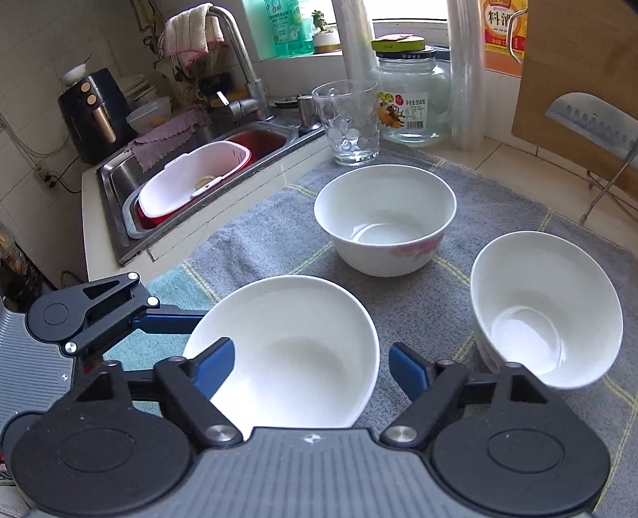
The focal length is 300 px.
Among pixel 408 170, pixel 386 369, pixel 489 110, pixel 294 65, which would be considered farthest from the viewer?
pixel 294 65

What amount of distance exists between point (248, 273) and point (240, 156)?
31.1cm

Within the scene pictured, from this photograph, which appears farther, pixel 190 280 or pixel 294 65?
pixel 294 65

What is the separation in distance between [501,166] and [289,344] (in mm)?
331

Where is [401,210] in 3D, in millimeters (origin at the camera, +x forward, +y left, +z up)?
(261, -73, 43)

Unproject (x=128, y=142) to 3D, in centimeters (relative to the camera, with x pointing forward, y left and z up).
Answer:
(79.9, 61.4, 38.9)

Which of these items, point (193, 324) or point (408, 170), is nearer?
point (193, 324)

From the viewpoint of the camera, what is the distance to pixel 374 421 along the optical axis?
0.159 metres

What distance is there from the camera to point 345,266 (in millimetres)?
245

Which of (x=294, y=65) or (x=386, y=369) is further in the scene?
(x=294, y=65)

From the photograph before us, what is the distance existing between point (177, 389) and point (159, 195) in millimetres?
522

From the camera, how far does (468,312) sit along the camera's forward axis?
197 mm

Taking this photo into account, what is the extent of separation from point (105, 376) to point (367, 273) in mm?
186

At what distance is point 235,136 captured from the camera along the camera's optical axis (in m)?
0.569

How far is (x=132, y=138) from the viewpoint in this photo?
0.807 m

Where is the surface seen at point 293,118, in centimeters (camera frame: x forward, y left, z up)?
(55.3, 4.8, 27.6)

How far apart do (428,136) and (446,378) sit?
0.369 metres

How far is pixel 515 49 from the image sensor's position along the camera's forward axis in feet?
0.838

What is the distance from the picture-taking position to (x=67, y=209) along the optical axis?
1224 millimetres

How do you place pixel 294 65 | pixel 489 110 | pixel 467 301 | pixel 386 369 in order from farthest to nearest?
pixel 294 65
pixel 489 110
pixel 467 301
pixel 386 369

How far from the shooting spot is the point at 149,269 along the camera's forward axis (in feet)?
1.018

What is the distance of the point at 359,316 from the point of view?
14.1 centimetres

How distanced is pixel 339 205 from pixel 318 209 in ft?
0.096
